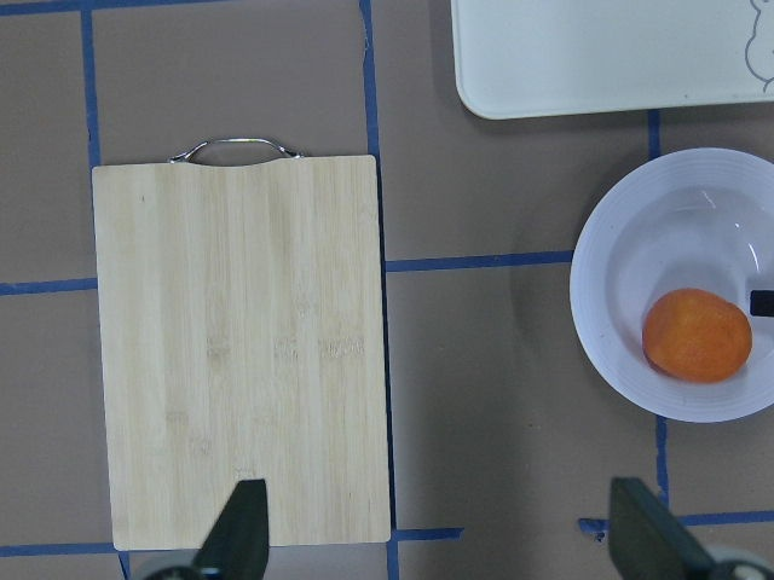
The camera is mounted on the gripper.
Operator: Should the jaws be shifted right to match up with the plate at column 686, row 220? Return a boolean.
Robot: true
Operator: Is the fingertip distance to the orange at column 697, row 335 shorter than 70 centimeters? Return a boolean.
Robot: true
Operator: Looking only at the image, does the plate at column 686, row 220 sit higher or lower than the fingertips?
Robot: higher
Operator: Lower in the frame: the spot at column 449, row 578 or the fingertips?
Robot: the spot at column 449, row 578
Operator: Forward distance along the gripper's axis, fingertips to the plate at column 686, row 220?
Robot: ~0.326 meters
